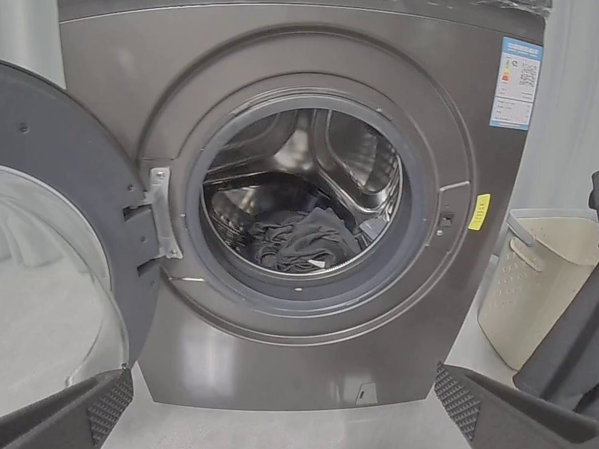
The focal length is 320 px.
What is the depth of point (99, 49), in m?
0.31
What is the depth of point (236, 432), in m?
0.57
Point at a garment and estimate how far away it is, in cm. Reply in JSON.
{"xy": [292, 241], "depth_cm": 56.4}
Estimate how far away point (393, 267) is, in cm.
45.0
